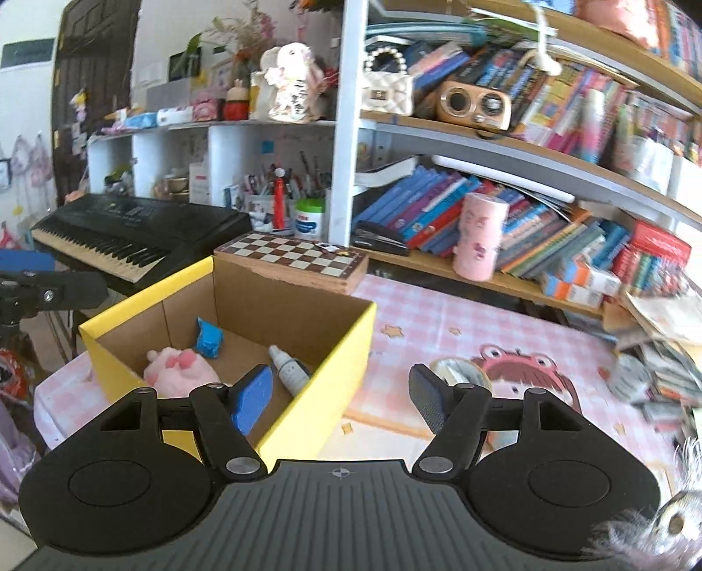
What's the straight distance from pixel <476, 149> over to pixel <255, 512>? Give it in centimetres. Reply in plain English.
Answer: The straight-line distance between pixel <476, 149> and pixel <255, 512> is 77.1 centimetres.
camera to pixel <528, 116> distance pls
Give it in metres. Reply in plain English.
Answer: Pixel <528, 116> is at a depth of 0.504 metres.
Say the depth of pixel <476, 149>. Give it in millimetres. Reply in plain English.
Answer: Pixel <476, 149> is at a depth of 646 millimetres.
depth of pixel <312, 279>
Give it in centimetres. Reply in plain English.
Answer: From the viewpoint of this photo, pixel <312, 279> is 56.8 centimetres away.
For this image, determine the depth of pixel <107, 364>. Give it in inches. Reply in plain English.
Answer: From the viewpoint of this photo, pixel <107, 364> is 9.3 inches away.
